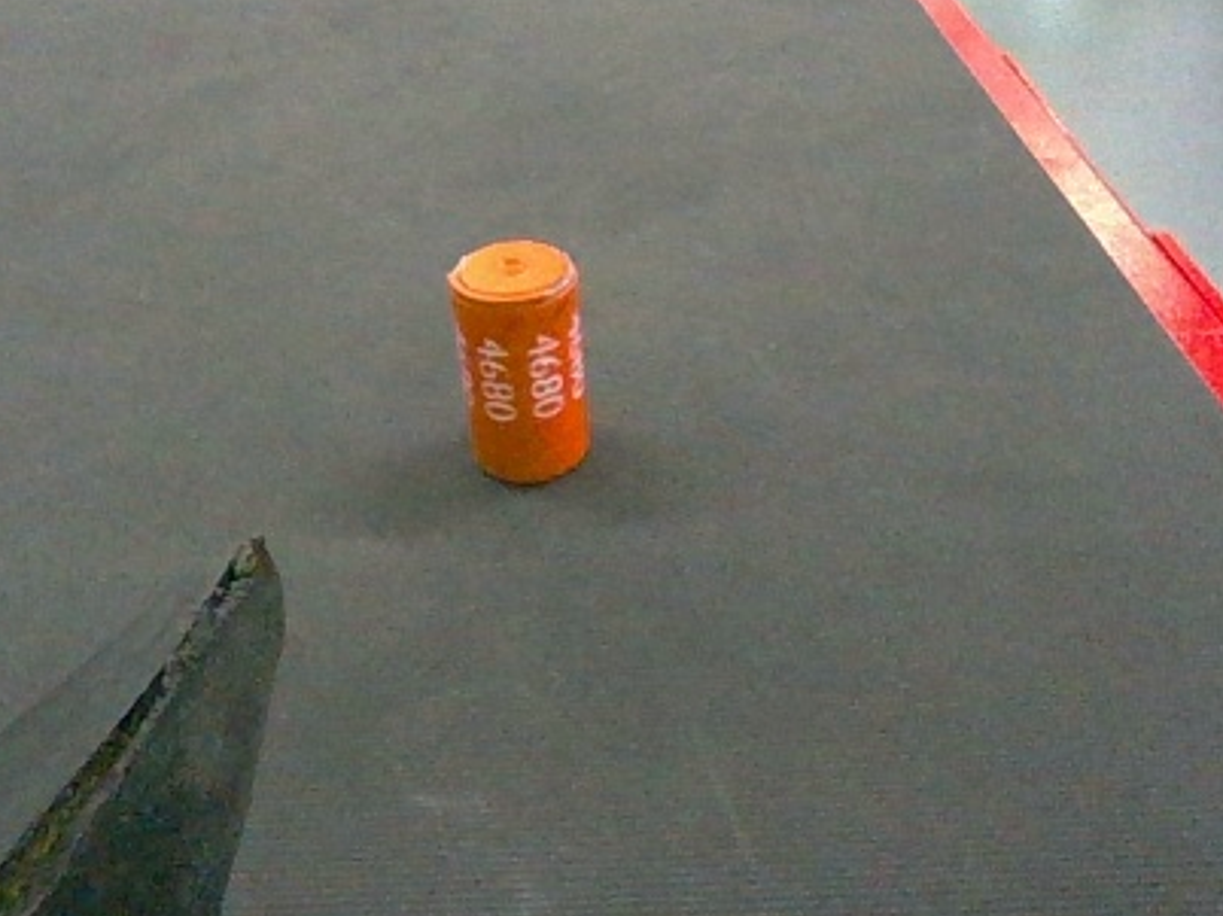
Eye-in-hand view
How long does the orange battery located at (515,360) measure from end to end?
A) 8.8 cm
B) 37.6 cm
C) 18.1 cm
A)
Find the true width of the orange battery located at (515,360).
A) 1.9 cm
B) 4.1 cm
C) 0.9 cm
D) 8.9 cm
B)
